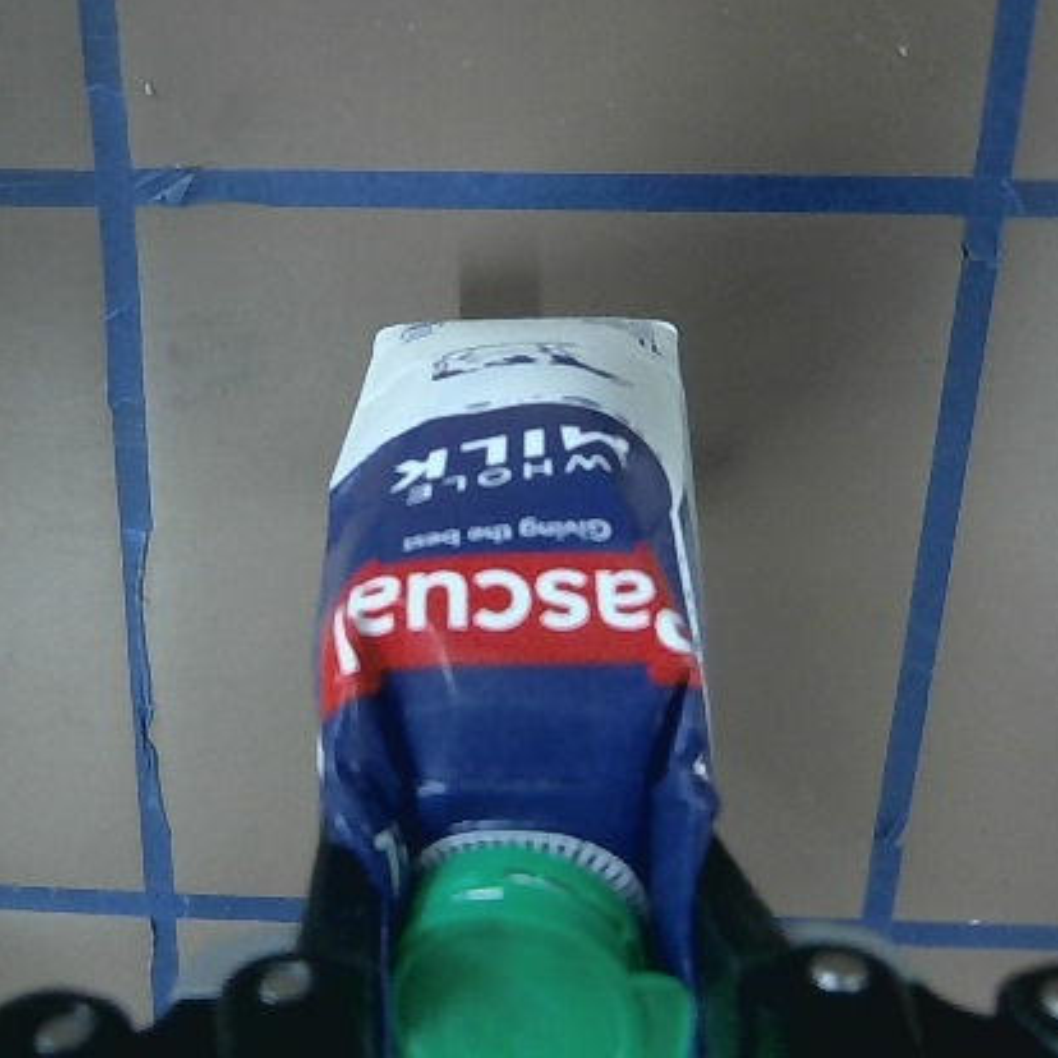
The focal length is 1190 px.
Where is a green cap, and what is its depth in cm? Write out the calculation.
Location: (525, 957)
Opposite edges: (399, 951), (645, 951)
Apparent size = 645 - 399 = 246 px
True size ≈ 2.7 cm
Distance from the camera = focal length · true size / apparent size = 1190 · 2.7 / 246 = 13.1 cm
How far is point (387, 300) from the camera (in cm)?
33.3
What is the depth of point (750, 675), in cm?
36.4
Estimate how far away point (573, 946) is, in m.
0.128
